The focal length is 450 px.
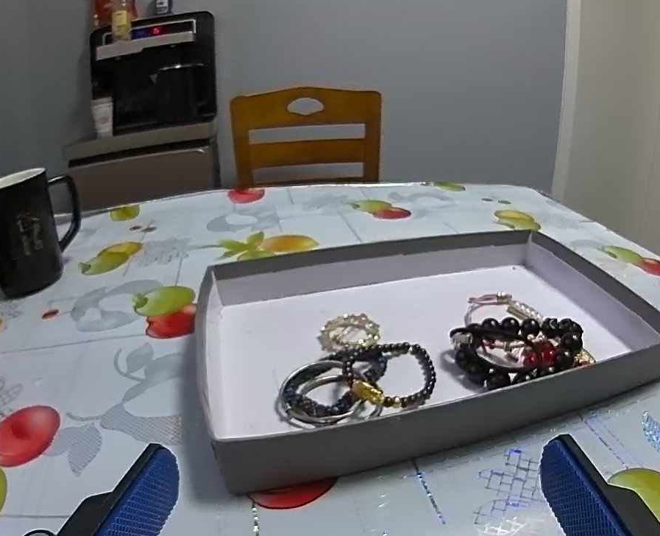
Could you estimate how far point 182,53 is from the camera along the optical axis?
118.4cm

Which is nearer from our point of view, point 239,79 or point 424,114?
point 239,79

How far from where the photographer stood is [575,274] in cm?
34.1

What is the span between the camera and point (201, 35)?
3.967ft

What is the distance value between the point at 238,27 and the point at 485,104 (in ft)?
2.912

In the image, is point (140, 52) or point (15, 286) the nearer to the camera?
point (15, 286)

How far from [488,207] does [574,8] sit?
4.636 feet

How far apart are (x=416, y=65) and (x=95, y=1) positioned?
3.557ft

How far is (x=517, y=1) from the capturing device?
4.428 ft

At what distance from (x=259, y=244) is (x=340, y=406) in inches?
10.80

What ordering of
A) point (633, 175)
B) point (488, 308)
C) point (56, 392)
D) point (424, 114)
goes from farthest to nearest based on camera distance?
point (633, 175) → point (424, 114) → point (488, 308) → point (56, 392)

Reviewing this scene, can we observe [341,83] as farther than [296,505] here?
Yes

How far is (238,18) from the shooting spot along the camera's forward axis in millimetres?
1258

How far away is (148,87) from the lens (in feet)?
3.963

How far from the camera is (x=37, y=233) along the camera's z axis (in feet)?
1.255

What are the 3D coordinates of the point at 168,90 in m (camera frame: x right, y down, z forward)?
(-0.460, -0.513, 1.169)

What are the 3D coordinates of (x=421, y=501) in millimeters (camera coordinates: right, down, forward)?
(40, 104, 181)

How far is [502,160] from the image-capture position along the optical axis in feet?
5.228

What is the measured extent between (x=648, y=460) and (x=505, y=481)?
0.288ft

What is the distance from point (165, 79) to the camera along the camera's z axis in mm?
1155

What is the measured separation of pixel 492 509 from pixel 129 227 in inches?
21.11

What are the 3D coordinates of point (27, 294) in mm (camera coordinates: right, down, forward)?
(-310, 18, 389)

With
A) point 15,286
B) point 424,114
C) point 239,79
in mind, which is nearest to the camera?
point 15,286
